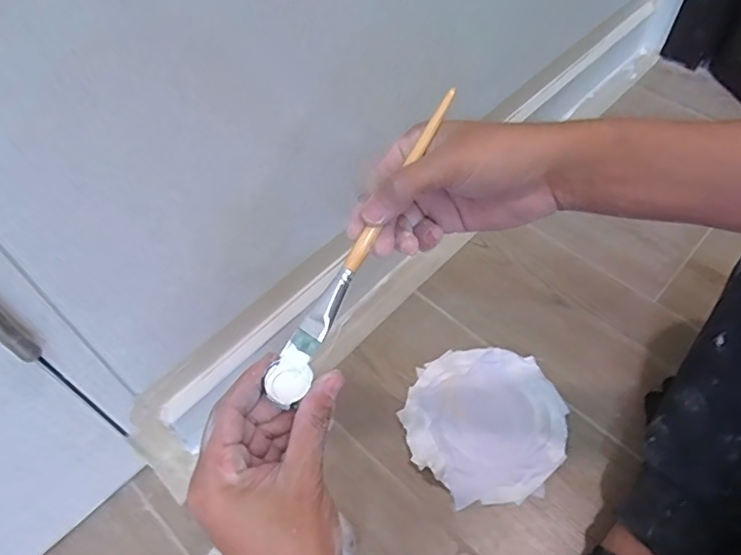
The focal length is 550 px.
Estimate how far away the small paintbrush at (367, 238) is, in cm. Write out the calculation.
Edge pixels: (456, 88), (283, 360)
Real size across the view ≈ 20.1 cm
Apparent size = √((456 - 283)² + (360 - 88)²) = 322 px
Distance from the camera = focal length × real size / apparent size = 550 × 20.1 / 322 = 34.3 cm
